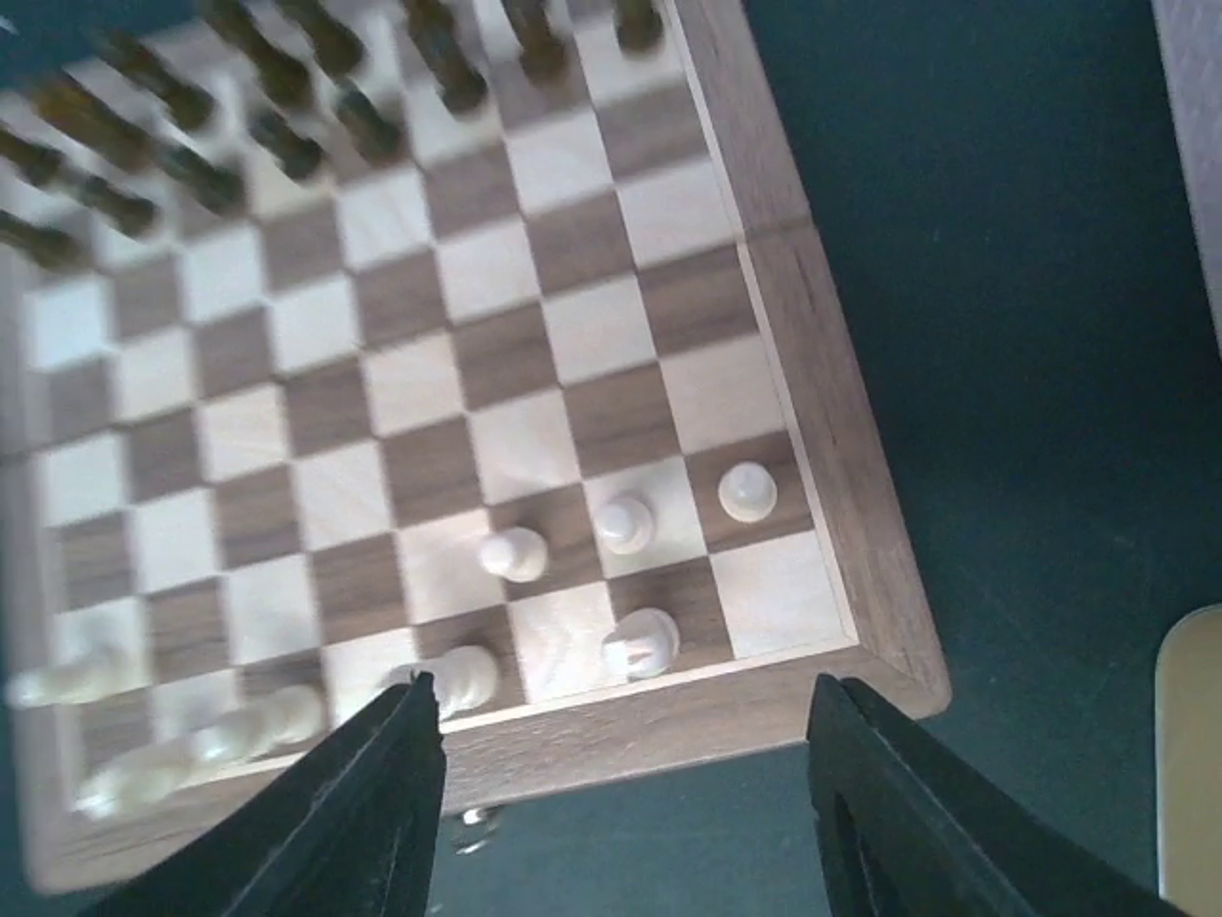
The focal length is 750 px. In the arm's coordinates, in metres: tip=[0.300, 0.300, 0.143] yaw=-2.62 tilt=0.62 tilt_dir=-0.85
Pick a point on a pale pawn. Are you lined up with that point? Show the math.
Pale pawn: at (642, 644)
Going straight down, the gripper lands at: (678, 645)
Error right in the picture ≈ -0.009 m
Error up in the picture ≈ 0.001 m
Picture right, in the arm's axes = (cos(yaw), sin(yaw)) = (cos(-2.62), sin(-2.62)) = (-0.867, -0.498)
Picture up, in the arm's axes = (-sin(yaw), cos(yaw)) = (0.498, -0.867)
Move = error right × picture right + error up × picture up = -0.009 × (-0.867, -0.498) + 0.001 × (0.498, -0.867) = (0.008, 0.004) m
Goal = tip + move = (0.300, 0.300) + (0.008, 0.004) = (0.308, 0.304) m
Distance to move = √(0.008² + 0.004²) = 0.009 m
Lined up (within 0.02 m)? 0.009 < 0.02, so yes
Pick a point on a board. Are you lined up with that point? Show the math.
Board: at (281, 409)
Going straight down, the gripper lands at: (678, 645)
Error right in the picture ≈ -0.128 m
Error up in the picture ≈ 0.072 m
Picture right, in the arm's axes = (cos(yaw), sin(yaw)) = (cos(-2.62), sin(-2.62)) = (-0.867, -0.498)
Picture up, in the arm's axes = (-sin(yaw), cos(yaw)) = (0.498, -0.867)
Move = error right × picture right + error up × picture up = -0.128 × (-0.867, -0.498) + 0.072 × (0.498, -0.867) = (0.147, 0.001) m
Goal = tip + move = (0.300, 0.300) + (0.147, 0.001) = (0.447, 0.301) m
Distance to move = √(0.147² + 0.001²) = 0.147 m
Lined up (within 0.02 m)? 0.147 ≥ 0.02, so no
